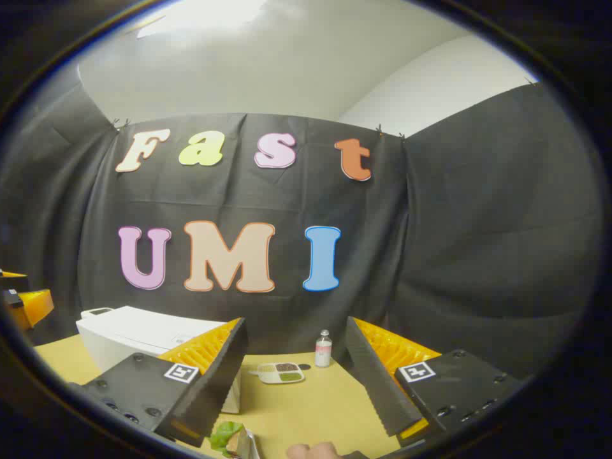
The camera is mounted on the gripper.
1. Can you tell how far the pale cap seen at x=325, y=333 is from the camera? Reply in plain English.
Looking through the camera, the pale cap seen at x=325, y=333 is about 69.3 centimetres away.
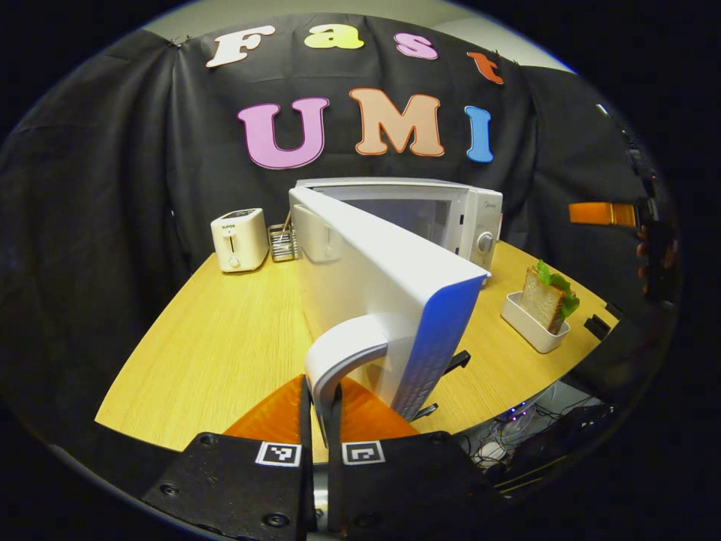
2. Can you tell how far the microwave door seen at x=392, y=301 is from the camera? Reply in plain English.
Looking through the camera, the microwave door seen at x=392, y=301 is about 10.1 centimetres away.
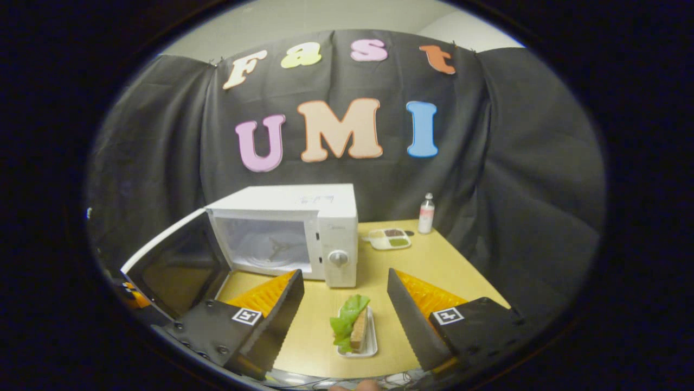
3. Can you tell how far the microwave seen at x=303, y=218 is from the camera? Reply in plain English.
Looking through the camera, the microwave seen at x=303, y=218 is about 38.7 centimetres away.
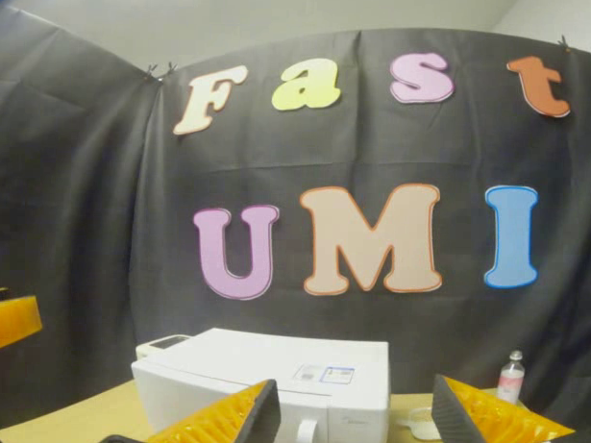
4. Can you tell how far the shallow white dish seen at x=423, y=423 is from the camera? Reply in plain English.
Looking through the camera, the shallow white dish seen at x=423, y=423 is about 52.3 centimetres away.
